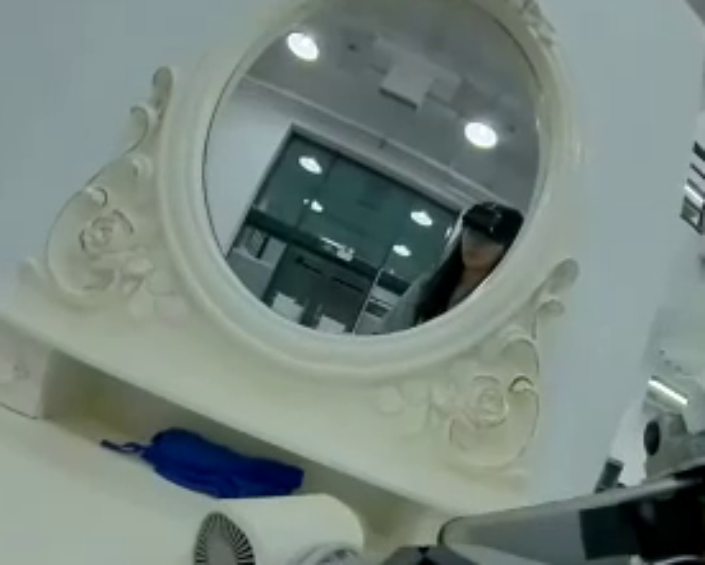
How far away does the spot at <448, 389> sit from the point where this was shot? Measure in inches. About 17.4 inches from the camera.
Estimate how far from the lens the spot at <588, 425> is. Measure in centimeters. 47.3 centimeters or so.
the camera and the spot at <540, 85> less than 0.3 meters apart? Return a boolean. false
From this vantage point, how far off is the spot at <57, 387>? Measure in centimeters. 33.3 centimeters.
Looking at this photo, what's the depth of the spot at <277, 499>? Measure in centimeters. That's 22.6 centimeters.
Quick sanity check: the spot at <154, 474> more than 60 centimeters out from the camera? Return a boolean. false
